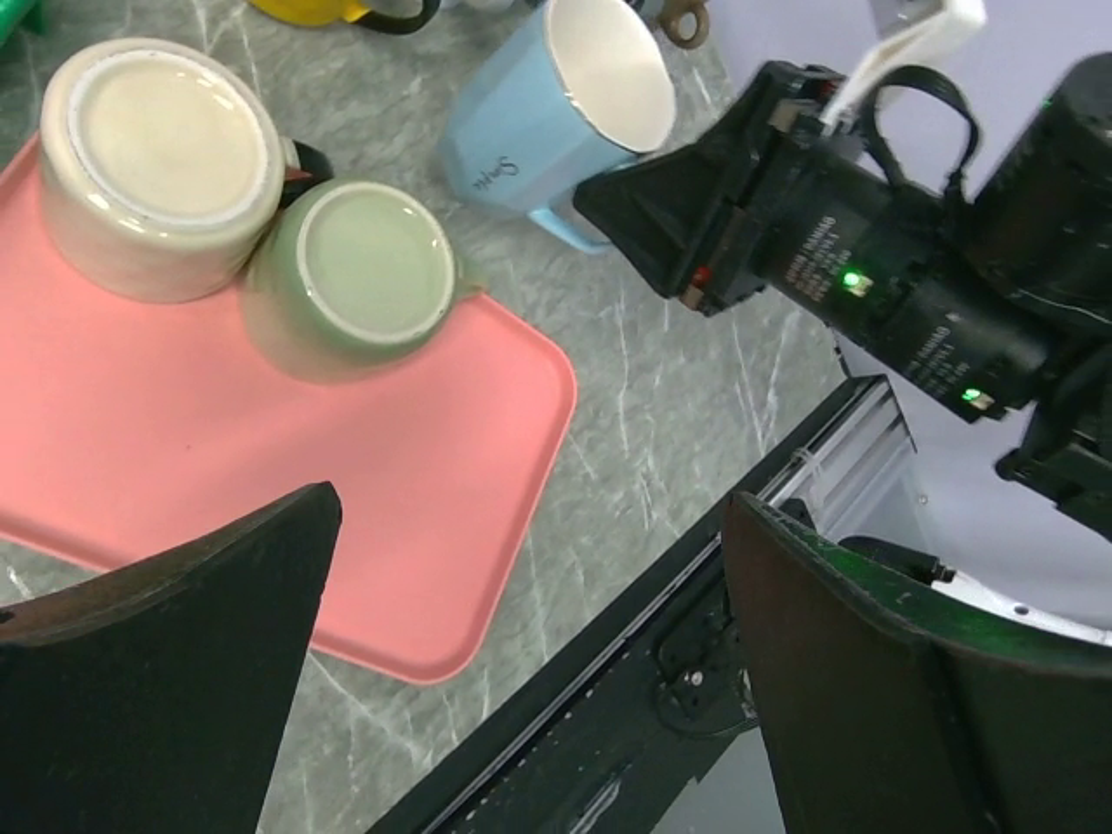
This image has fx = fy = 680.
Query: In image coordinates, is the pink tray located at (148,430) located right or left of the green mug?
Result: Left.
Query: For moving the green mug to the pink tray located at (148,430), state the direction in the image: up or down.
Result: Down.
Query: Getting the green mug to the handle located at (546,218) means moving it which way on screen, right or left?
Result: Right.
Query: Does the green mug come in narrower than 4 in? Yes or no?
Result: Yes.
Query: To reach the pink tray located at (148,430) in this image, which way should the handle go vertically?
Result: Down.
